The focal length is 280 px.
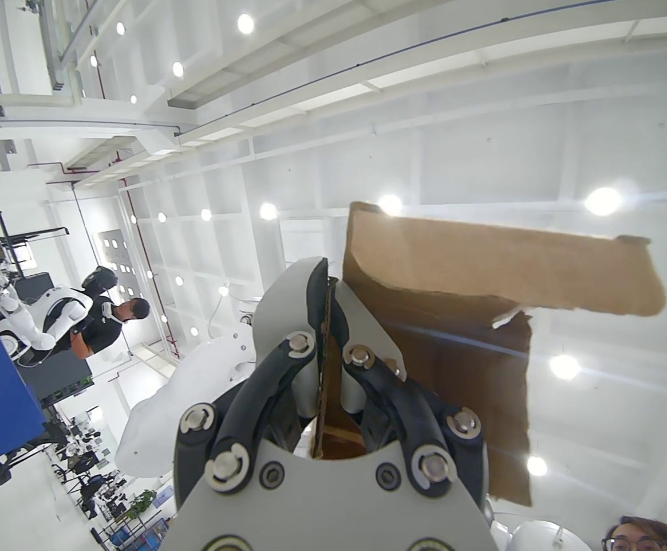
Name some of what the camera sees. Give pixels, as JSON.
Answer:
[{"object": "carton", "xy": [458, 342]}]

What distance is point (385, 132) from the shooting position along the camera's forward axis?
15.466 ft

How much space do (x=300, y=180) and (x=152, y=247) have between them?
550.7 cm

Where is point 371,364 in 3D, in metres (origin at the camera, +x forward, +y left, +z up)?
(0.085, -0.012, -0.028)

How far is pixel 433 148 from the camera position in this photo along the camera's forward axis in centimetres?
448.1

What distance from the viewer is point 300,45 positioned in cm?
444.1

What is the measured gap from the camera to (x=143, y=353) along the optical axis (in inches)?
301.39

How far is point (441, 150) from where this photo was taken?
4.42m

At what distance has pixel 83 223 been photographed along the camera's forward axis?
7.38 m

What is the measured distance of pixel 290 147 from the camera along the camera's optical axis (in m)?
5.60

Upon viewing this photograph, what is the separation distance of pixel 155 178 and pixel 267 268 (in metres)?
4.18

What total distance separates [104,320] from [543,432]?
244.22 inches

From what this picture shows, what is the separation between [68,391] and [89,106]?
5361 millimetres

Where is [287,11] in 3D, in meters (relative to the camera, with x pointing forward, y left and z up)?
(3.956, 0.688, 3.924)

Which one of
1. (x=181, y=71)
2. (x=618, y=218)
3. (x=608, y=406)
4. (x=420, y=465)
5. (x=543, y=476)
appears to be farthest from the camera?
(x=181, y=71)

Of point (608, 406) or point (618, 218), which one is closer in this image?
point (618, 218)

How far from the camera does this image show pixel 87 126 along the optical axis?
501.3 cm

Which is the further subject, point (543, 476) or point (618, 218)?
point (543, 476)
